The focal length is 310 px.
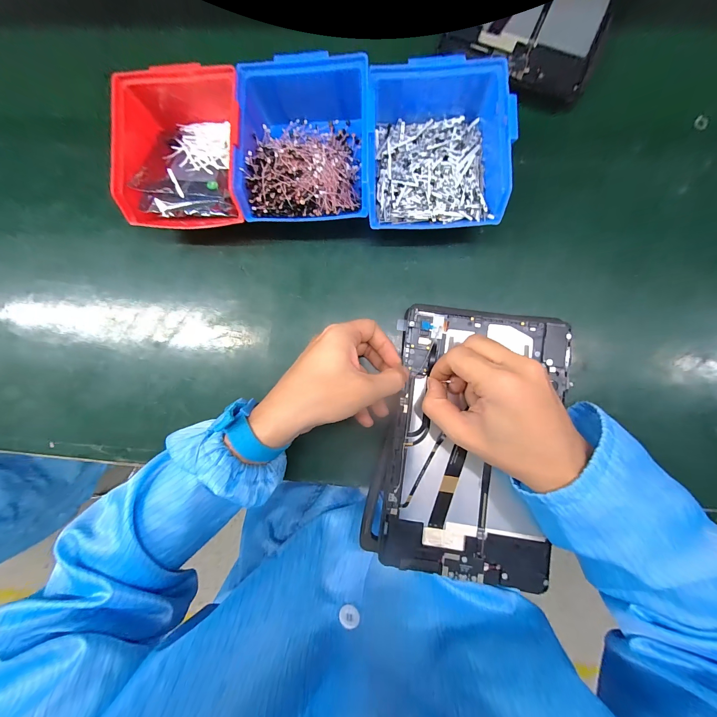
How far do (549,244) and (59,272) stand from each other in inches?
21.20

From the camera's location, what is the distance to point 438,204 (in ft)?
1.00

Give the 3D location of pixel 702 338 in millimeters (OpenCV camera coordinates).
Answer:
(336, -20, 300)

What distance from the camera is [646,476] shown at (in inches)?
8.96

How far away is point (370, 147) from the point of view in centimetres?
27.2

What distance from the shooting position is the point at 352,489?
0.39m

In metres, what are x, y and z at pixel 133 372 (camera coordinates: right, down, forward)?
(-0.246, 0.016, 0.335)

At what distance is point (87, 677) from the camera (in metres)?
0.19

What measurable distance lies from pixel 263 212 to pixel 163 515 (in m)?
0.28

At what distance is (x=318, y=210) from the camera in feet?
0.99

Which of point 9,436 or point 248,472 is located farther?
point 9,436

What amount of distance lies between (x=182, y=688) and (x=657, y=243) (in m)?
0.52

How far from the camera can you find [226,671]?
20.5 cm

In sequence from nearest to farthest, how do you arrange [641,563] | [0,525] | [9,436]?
[641,563], [9,436], [0,525]

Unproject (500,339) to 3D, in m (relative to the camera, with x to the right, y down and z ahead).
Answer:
(0.135, -0.018, 0.292)

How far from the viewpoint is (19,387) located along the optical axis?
34.6cm

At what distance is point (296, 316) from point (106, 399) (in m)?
0.23

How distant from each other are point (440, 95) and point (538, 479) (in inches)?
14.40

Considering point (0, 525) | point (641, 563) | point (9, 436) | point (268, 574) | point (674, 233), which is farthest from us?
point (0, 525)

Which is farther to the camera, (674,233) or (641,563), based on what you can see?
(674,233)

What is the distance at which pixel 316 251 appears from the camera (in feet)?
1.10

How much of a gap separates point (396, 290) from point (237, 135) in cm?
20.4

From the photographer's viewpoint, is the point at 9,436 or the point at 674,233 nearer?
the point at 674,233
